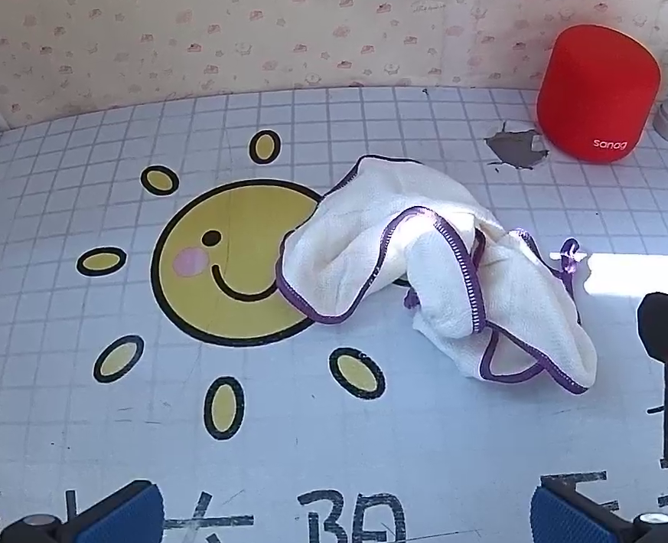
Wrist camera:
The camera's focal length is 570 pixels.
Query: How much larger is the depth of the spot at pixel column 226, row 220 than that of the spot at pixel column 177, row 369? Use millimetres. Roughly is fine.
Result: 56
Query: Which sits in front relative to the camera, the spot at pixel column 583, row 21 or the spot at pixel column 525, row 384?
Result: spot at pixel column 525, row 384
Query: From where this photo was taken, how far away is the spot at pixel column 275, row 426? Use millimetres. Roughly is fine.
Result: 273
